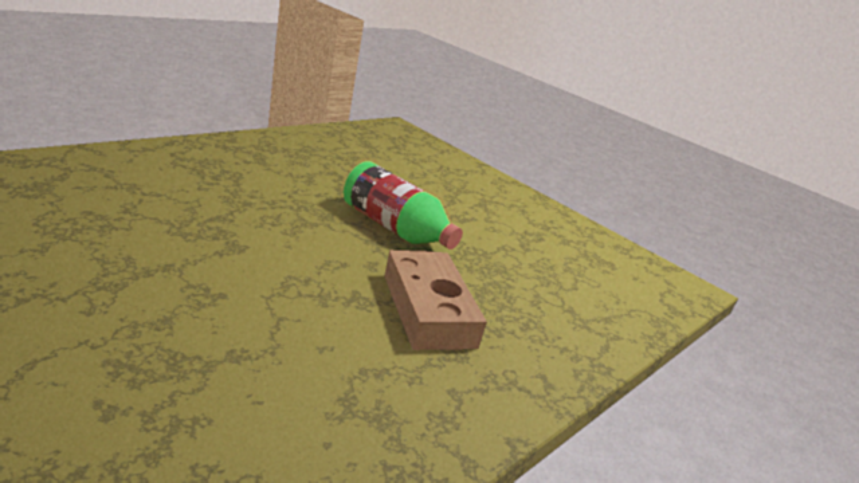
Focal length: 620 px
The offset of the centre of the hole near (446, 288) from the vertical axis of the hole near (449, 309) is 0.04 metres.
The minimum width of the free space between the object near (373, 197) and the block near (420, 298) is 0.03 metres.
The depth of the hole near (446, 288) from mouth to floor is 0.02 metres.
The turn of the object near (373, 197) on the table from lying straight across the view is 41°.
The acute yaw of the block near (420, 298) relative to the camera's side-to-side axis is 74°.
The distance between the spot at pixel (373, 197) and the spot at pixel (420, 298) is 0.21 metres.
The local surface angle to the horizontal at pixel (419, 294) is 0°.
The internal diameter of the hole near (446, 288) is 0.04 metres.
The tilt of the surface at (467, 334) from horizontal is 90°.
